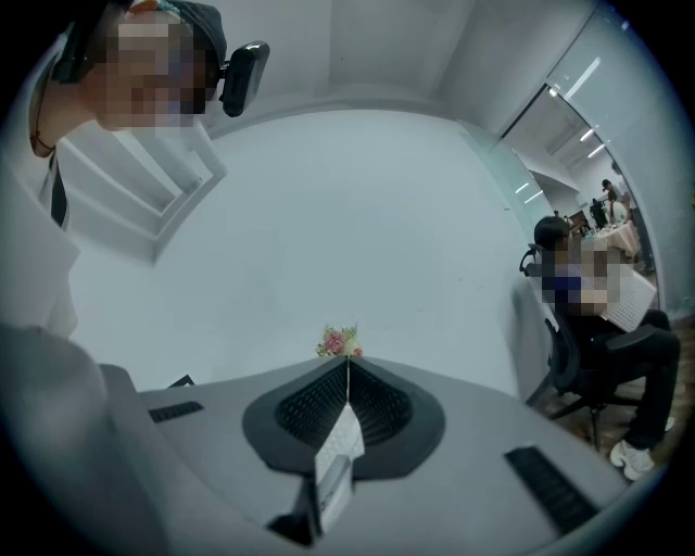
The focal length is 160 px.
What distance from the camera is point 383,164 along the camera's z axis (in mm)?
827

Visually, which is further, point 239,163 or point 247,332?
point 239,163

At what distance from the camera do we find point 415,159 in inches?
34.48

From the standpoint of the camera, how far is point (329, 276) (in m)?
0.64

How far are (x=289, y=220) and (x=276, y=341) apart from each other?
503 mm

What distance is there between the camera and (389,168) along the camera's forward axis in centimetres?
82.2

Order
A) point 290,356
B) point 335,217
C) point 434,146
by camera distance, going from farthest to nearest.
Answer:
point 434,146, point 335,217, point 290,356

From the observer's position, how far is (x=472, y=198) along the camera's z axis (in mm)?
855

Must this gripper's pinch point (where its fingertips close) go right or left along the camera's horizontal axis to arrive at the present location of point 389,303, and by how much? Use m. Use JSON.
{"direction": "right", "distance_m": 0.167}

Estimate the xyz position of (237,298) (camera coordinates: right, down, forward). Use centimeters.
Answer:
(-45.1, 9.4, 58.2)

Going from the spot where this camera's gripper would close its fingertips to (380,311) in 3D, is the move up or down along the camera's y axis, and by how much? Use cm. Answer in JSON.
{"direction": "down", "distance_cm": 9.0}

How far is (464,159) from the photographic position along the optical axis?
3.155 feet

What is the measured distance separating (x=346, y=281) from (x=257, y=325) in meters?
0.39

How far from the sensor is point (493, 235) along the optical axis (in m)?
0.80

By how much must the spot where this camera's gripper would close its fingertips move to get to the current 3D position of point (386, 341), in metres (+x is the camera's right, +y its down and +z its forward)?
(0.150, 0.208, 0.499)

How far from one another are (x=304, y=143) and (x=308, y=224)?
0.59 m

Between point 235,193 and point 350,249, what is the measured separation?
26.09 inches

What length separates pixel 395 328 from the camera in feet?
2.04

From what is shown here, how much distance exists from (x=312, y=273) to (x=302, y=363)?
34.7cm

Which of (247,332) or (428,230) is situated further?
(428,230)

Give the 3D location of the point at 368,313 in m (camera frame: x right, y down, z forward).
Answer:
(0.075, 0.150, 0.625)

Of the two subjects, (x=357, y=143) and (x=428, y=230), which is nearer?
(x=428, y=230)

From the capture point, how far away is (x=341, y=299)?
2.055ft

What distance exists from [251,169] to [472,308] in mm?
1360

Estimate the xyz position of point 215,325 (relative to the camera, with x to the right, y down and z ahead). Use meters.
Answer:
(-0.548, 0.207, 0.546)

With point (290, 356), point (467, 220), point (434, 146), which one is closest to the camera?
point (290, 356)

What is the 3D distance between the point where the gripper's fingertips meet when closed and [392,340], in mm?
571
